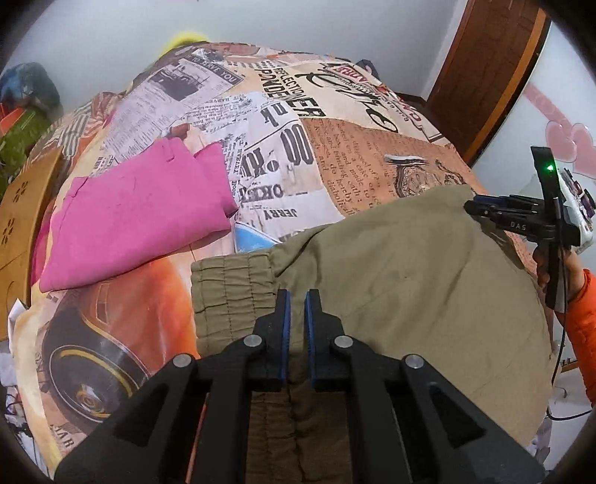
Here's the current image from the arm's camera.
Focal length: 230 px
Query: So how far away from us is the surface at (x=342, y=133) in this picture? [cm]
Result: around 26.8 cm
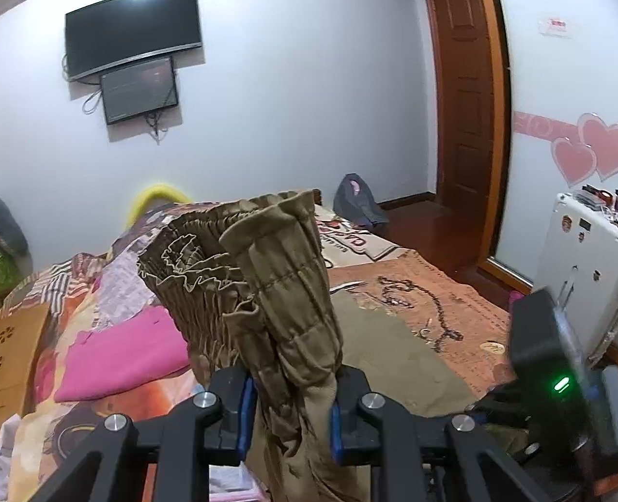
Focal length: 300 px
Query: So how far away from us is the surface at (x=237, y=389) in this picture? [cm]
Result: around 8.5 cm
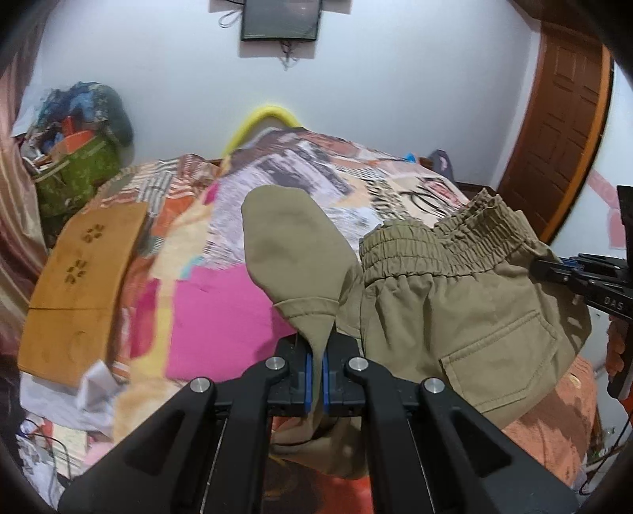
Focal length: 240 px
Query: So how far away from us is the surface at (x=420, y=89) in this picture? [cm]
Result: around 124.4 cm
